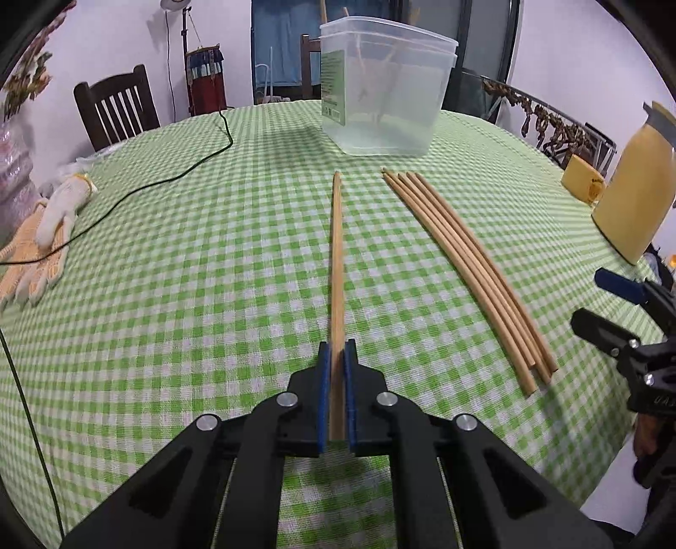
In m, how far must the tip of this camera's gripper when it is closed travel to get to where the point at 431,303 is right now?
0.069

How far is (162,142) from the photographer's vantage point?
35.2 cm

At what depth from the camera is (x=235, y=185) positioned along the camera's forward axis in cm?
22.9

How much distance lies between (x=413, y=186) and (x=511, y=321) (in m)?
0.160

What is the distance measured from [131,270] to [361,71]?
0.962ft

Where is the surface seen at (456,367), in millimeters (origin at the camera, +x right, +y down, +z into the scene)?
(67, 46, 128)

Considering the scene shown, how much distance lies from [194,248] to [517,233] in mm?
299

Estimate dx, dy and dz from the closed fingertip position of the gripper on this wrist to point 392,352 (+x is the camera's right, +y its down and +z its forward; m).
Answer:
(0.031, 0.001, 0.003)

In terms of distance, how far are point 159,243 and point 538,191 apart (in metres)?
0.500

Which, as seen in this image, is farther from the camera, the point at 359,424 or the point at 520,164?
the point at 520,164

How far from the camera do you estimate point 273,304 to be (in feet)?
0.489

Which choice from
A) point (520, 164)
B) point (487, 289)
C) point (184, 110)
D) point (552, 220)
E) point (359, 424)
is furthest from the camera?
point (184, 110)

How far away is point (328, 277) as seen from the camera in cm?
16.4

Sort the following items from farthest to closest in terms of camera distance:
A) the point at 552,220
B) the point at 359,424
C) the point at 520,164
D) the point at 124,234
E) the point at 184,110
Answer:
the point at 184,110 > the point at 520,164 > the point at 552,220 > the point at 124,234 > the point at 359,424

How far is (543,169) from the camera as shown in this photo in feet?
1.305

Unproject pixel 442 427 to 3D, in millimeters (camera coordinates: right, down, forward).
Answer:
(34, 45, 68)

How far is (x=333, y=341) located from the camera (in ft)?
0.441

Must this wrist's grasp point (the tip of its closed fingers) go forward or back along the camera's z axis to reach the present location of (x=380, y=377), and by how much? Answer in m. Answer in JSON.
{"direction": "back", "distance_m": 0.039}

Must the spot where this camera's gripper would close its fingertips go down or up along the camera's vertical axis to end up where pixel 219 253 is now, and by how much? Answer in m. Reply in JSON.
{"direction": "up", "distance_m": 0.058}

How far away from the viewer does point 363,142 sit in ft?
0.929

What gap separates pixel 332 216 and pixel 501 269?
0.146 m

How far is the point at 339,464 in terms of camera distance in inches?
3.78

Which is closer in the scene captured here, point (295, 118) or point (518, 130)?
point (295, 118)

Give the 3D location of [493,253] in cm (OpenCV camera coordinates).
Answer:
(13.5, -2.7, 19.2)

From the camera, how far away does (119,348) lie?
0.390ft

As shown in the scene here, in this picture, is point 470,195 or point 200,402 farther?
point 470,195

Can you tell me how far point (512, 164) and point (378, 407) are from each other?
502mm
